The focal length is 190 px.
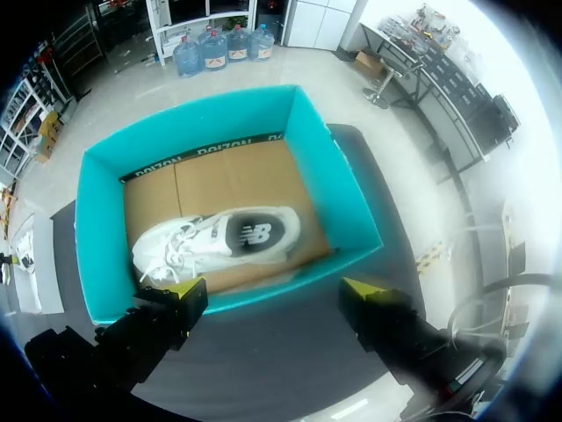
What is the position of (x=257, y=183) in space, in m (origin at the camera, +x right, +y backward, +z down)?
(-0.035, -0.365, -0.059)

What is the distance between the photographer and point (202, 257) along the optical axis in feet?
0.738

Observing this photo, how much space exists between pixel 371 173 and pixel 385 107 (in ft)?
6.685

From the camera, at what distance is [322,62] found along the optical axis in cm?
179.8

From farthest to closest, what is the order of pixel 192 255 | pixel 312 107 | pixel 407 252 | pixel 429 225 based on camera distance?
pixel 429 225
pixel 407 252
pixel 312 107
pixel 192 255

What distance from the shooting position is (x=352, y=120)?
152.5 cm

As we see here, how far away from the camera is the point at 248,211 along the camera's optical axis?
264 mm

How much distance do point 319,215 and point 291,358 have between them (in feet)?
0.962

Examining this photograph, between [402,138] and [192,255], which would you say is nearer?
[192,255]

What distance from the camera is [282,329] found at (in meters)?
0.298

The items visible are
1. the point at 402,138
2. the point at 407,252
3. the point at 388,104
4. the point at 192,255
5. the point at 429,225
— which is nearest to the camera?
the point at 192,255

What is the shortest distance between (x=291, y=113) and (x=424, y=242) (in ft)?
5.618

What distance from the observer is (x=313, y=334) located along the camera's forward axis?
30.1 centimetres

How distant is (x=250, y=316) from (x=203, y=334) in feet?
0.333

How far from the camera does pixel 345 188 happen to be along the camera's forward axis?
24.6cm

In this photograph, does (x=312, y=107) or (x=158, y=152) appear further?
(x=158, y=152)

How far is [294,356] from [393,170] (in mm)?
1696

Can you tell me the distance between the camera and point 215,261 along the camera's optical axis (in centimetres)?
22.3

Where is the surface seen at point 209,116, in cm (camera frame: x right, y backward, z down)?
(-11.2, -27.1, -16.4)

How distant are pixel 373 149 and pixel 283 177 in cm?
148.6

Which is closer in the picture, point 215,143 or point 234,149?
point 215,143

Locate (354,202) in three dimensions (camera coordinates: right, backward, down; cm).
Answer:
(10.7, -23.5, -1.4)

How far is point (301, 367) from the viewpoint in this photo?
277 mm
